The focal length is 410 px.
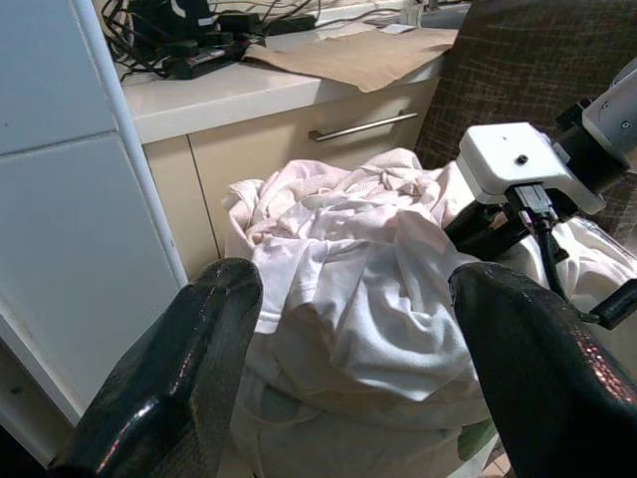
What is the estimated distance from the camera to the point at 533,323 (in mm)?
69

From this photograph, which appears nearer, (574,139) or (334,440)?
(574,139)

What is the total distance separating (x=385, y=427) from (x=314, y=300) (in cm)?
18.1

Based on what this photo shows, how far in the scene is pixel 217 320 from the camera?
70 mm

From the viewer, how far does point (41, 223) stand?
306mm

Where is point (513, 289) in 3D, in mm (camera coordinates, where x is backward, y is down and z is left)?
(-78, 9, -37)

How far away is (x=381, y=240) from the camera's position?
0.294 meters

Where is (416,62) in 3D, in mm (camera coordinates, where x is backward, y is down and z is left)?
(-643, -283, -151)

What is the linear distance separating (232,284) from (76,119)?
269 mm

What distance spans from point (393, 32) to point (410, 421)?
2.555 feet

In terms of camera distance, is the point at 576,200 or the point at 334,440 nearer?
the point at 576,200

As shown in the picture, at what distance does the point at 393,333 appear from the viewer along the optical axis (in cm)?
25.9

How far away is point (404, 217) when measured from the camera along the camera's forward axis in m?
0.286

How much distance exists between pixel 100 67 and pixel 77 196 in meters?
0.098

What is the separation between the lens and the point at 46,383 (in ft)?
1.207

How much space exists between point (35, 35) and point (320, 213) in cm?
23.4

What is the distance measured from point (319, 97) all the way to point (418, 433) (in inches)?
18.68

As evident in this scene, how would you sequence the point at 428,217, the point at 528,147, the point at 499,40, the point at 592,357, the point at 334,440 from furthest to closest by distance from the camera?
the point at 499,40
the point at 334,440
the point at 428,217
the point at 528,147
the point at 592,357

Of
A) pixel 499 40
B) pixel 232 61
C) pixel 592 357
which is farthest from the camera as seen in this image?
pixel 232 61

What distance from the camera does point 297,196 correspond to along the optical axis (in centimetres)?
44.7

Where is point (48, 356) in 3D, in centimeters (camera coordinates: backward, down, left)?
(-36.0, 10.3, 24.3)

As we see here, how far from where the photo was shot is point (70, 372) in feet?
1.259

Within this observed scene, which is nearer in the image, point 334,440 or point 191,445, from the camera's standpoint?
point 191,445
